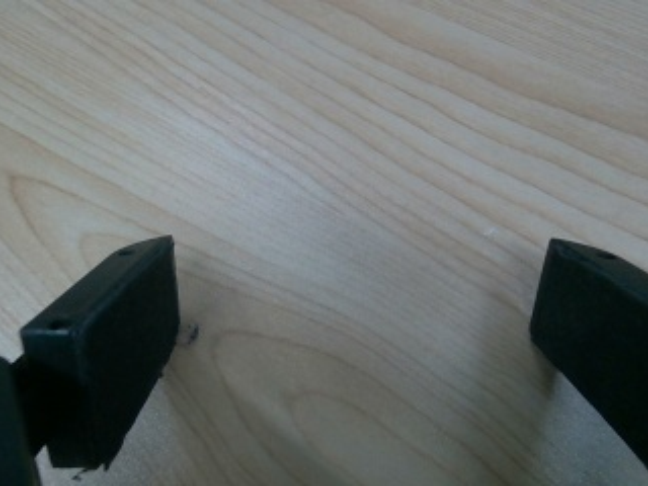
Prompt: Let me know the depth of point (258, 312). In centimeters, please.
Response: about 10.2 centimeters

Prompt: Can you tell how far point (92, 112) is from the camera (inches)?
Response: about 5.1 inches

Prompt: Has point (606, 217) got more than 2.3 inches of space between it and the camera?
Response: yes

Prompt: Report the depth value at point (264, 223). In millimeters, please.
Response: about 113 millimeters

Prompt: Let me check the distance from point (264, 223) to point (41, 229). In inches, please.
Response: about 2.3 inches

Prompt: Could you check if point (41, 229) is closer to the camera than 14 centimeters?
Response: yes

